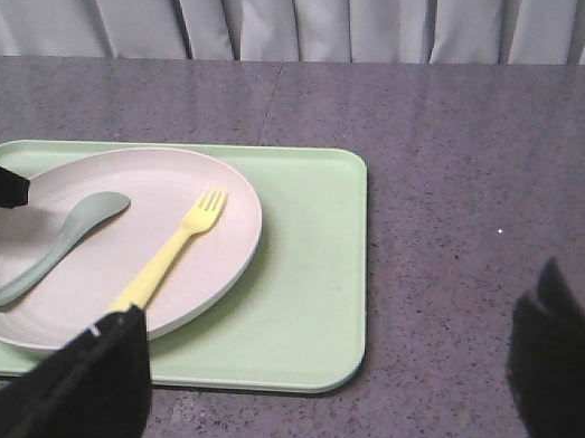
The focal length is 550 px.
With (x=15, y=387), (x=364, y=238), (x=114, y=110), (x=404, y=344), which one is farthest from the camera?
(x=114, y=110)

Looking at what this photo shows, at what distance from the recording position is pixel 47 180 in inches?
19.22

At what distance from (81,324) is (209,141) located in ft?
0.817

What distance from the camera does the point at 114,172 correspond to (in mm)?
510

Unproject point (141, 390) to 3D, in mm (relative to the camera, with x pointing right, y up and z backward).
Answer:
(-30, -34, -114)

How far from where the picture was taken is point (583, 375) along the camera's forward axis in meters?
0.086

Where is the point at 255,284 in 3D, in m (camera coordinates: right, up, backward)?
(-0.027, -0.049, -0.415)

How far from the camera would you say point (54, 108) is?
0.640 metres

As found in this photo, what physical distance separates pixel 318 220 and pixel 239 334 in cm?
12.9

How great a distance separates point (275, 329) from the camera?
0.384 meters

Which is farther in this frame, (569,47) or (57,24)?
(57,24)

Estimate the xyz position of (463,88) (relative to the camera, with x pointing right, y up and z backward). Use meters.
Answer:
(0.205, 0.156, -0.649)

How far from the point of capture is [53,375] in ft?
0.292

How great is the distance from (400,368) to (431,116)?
1.091ft

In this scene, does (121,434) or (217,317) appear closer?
(121,434)

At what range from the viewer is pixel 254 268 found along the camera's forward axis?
42.9 cm

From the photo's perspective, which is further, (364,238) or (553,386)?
(364,238)

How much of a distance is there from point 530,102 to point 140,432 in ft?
2.017

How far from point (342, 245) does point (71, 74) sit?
0.465m

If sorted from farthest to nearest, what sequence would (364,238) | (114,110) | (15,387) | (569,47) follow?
(569,47) > (114,110) > (364,238) > (15,387)

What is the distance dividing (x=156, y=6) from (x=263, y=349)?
519 mm

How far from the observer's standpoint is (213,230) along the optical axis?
0.457 metres

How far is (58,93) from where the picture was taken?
0.670m
